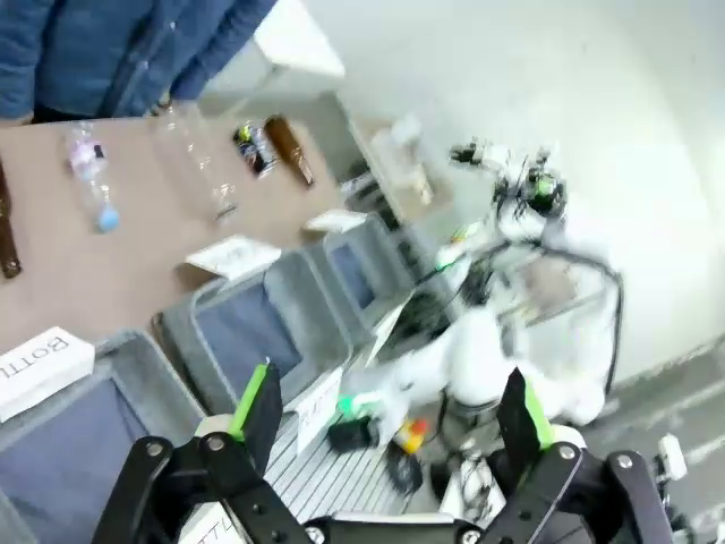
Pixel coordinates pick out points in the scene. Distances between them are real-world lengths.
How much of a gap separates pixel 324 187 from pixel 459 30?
2764 millimetres

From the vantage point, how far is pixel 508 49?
2853 mm

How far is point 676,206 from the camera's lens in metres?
2.672

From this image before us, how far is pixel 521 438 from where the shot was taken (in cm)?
11.9

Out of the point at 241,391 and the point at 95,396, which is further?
the point at 241,391

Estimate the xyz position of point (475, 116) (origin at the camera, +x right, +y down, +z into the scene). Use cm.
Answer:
(92.6, -134.0, 314.3)

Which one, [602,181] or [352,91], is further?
[352,91]

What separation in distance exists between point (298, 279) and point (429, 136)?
2.961 m

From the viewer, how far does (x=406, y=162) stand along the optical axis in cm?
224.2

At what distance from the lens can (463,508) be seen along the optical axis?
3.523 ft

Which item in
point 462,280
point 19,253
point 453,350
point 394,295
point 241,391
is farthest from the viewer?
point 462,280

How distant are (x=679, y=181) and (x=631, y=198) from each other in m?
0.477

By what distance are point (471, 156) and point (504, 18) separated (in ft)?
5.968

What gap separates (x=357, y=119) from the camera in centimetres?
194.8

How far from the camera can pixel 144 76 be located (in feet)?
1.954

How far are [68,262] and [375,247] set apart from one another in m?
0.725

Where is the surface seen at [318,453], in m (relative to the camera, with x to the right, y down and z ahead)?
(-0.101, 0.397, 0.870)

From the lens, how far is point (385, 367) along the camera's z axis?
1.019 m

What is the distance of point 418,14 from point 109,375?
358.9cm

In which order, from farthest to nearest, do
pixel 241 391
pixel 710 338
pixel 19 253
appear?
pixel 710 338, pixel 241 391, pixel 19 253

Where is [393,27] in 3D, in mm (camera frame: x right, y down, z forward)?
(264, -2179, 3121)

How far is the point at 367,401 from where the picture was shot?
99.8 centimetres

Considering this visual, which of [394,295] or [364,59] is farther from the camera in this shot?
[364,59]
